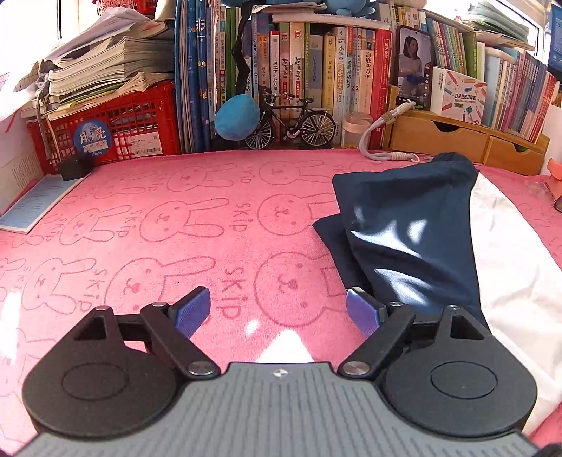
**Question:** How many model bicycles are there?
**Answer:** There is one model bicycle.

**Question:** Please report the distance between the lens and the red crate located at (x=112, y=127). No need to be exact.
**Answer:** 379 mm

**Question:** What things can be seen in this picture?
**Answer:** There are a row of books, a model bicycle, a red basket of papers, a wooden unit with drawers, a dark and white cloth, and a pink patterned table covering.

**Question:** How much more distant than the spot at pixel (x=488, y=297) is the small model bicycle located at (x=292, y=123)? No need to be exact.
**Answer:** 307 mm

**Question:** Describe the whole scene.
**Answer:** A table with a pink patterned covering has a long row of books along its back, with a small bicycle model in front of them. A red basket piled with papers is at the left, and a dark and white cloth lies bunched up on the right. The gripper's two dark fingers reach in from the bottom of the view.

